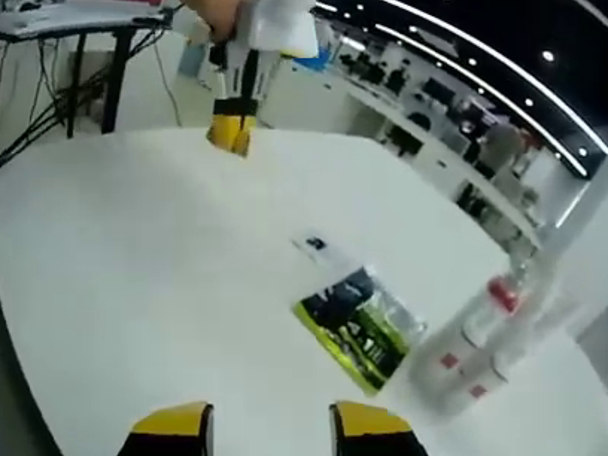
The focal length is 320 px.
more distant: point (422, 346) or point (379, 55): Point (379, 55)
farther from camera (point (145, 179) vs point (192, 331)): Point (145, 179)
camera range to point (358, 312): 33.6 cm
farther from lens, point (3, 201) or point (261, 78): Point (261, 78)
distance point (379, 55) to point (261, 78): 579.6 cm
